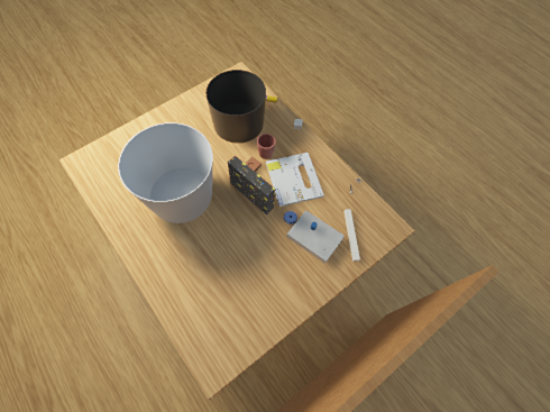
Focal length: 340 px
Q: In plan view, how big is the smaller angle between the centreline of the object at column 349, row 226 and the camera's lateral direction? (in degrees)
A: Around 86°.
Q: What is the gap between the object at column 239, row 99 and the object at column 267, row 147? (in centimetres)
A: Around 3.7 centimeters.
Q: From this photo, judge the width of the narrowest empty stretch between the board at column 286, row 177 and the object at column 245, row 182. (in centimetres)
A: Around 1.8 centimeters.
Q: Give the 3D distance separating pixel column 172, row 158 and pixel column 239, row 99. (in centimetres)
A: Around 32.0 centimeters.
